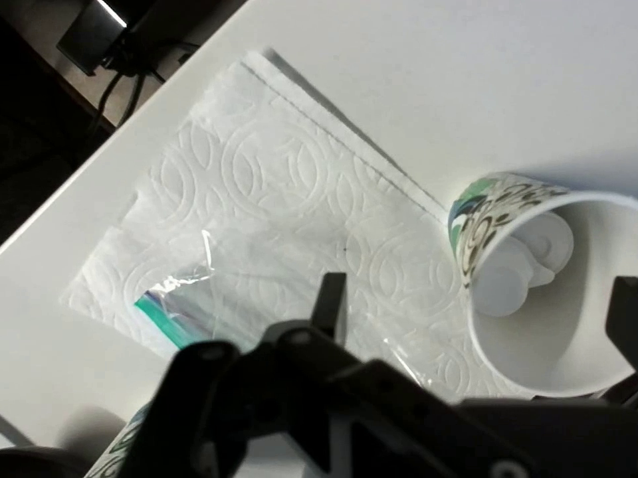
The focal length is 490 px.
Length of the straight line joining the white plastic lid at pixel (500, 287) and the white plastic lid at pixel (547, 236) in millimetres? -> The estimated distance from the white plastic lid at pixel (547, 236) to the white plastic lid at pixel (500, 287) is 44 mm.
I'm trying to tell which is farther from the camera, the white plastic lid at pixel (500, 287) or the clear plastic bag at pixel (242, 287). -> Looking at the white plastic lid at pixel (500, 287) and the clear plastic bag at pixel (242, 287), the one further back is the clear plastic bag.
